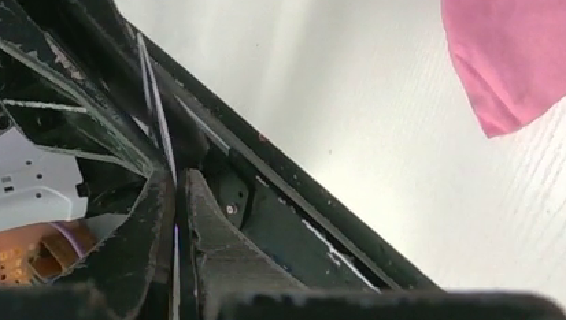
<question>What's the 3D distance the point at (170, 74) to the point at (184, 130)?</question>
<answer>51.0cm</answer>
<question>Give me the direct distance from the point at (113, 19) to the point at (244, 41).</question>
<answer>37.6cm</answer>
<question>Give me the depth of the point at (363, 93).</question>
<answer>46.0cm</answer>
<question>Could you estimate how far the point at (39, 253) is from the camera?</question>
<answer>89.8cm</answer>
<question>depth of the point at (184, 130)</question>
<answer>18.6cm</answer>
